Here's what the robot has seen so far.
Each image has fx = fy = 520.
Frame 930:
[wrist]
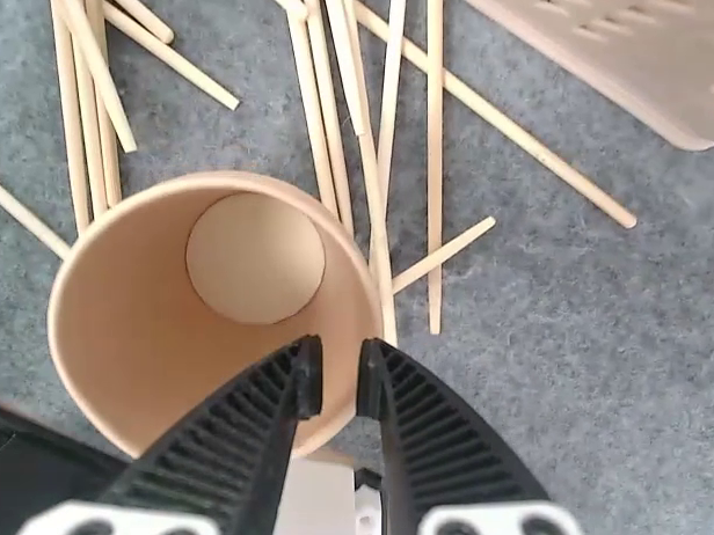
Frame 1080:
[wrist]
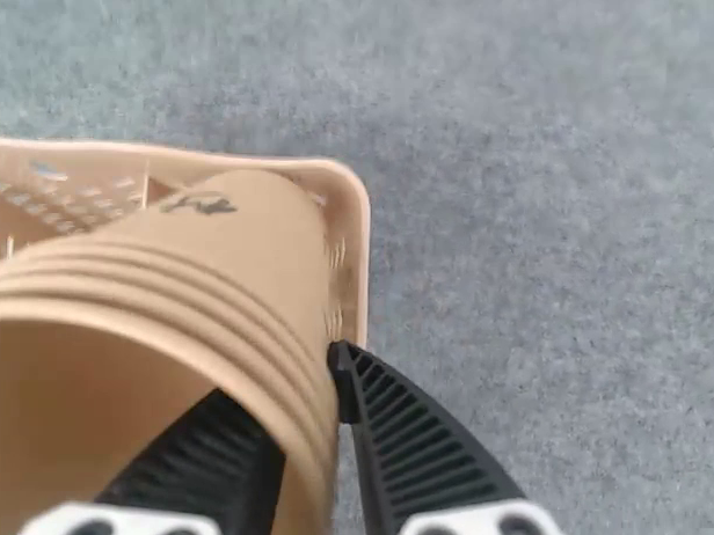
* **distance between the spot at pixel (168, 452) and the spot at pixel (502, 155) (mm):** 309
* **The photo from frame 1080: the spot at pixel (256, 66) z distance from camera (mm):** 335
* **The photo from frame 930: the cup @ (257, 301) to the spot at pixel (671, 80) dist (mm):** 168
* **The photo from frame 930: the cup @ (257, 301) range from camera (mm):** 216
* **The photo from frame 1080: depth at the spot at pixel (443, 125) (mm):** 347
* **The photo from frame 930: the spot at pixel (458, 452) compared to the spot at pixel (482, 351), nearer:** spot at pixel (458, 452)
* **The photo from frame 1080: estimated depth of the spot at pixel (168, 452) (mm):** 90
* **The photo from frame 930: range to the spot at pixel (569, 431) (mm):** 251
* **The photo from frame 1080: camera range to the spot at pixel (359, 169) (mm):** 333
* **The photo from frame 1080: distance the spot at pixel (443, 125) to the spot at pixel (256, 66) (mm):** 126
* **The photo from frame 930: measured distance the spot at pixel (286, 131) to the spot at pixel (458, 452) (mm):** 154
